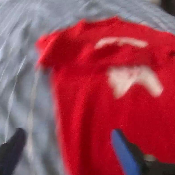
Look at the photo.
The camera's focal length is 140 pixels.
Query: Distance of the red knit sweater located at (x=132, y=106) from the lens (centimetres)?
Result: 23.5 centimetres
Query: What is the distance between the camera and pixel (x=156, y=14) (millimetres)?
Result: 517 millimetres
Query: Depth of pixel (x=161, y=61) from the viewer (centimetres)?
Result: 30.9 centimetres
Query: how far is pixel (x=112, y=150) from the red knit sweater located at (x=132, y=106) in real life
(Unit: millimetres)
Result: 85 millimetres
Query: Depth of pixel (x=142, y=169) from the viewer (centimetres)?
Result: 6.6 centimetres
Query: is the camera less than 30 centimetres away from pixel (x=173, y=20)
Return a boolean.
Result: False
